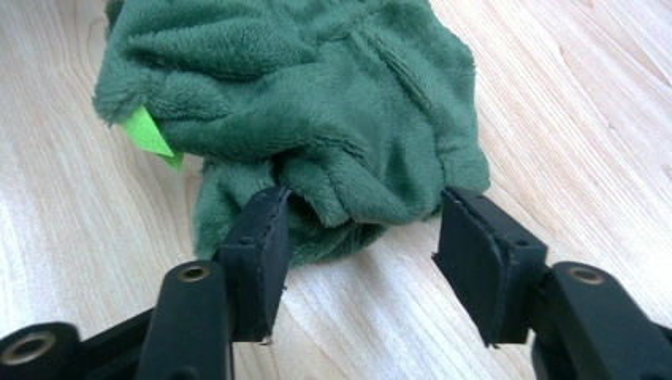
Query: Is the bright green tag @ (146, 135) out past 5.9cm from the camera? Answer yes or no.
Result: yes
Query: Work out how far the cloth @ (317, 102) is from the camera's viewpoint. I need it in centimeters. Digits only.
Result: 10.2
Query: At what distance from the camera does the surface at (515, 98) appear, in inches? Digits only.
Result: 7.6
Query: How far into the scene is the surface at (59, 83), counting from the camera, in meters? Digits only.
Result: 0.154
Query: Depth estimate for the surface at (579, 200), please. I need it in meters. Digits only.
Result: 0.175
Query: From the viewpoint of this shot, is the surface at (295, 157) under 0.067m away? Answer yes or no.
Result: no
